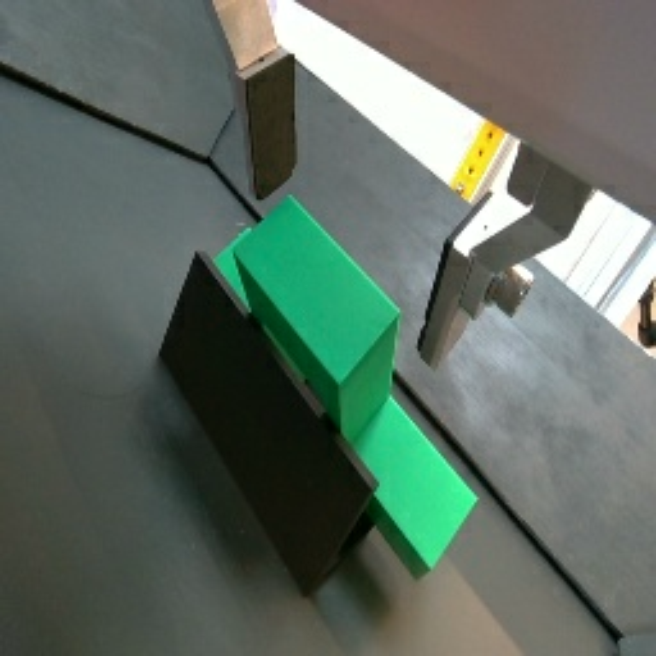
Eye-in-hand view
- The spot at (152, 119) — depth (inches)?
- ~17.5 inches
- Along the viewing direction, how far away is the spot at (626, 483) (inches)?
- ~13.4 inches
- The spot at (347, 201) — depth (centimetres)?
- ~48.4 centimetres
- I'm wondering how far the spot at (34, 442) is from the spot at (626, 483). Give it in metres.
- ~0.421 metres
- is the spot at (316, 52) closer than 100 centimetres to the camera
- yes
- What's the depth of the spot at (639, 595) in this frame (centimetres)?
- ~30.7 centimetres
